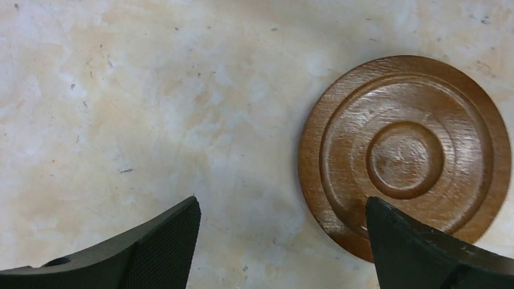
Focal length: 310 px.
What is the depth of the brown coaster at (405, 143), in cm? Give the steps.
Real size ≈ 11.0 cm
Edge pixels: (299, 174), (507, 135)
Size in pixels = √((507 − 299)² + (174 − 135)²) = 212 px
Distance = focal length × real size / size in pixels = 310 × 11.0 / 212 = 16.1 cm
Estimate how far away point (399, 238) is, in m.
0.108
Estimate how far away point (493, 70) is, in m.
0.166
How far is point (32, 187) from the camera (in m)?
0.168
